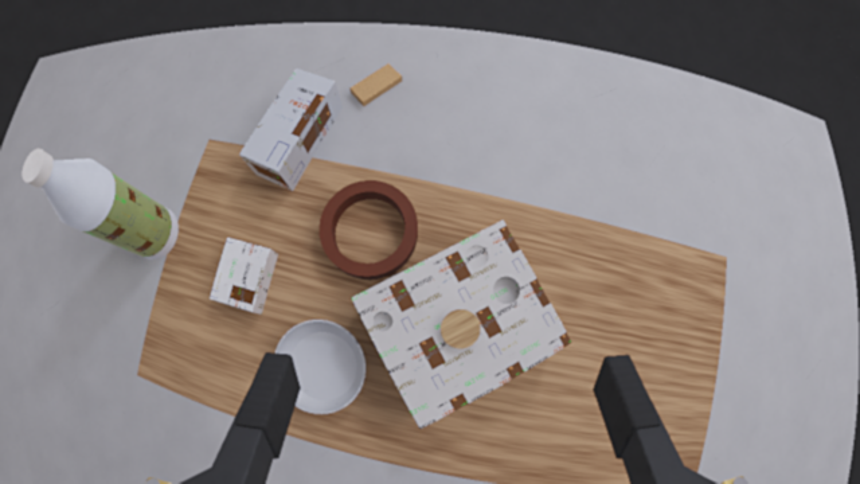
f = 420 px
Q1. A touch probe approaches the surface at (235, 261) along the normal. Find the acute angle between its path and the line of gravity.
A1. 0°

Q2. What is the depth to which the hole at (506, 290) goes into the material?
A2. 0.4 inches

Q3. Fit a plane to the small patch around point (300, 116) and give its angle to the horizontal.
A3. 1°

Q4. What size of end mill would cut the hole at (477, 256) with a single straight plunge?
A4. 0.8 inches

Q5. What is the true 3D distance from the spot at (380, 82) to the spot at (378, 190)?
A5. 5.8 inches

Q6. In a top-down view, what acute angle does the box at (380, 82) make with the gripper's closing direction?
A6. 41°

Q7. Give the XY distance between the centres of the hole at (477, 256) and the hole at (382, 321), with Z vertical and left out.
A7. 4.0 inches

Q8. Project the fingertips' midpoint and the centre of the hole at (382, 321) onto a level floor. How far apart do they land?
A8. 2.0 inches

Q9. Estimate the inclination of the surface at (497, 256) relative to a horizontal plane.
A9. 0°

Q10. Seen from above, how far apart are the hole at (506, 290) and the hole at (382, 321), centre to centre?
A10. 4.4 inches

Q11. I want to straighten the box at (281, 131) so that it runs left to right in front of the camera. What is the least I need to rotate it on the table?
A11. 66°

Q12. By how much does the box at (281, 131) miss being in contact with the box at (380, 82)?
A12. 0.8 inches

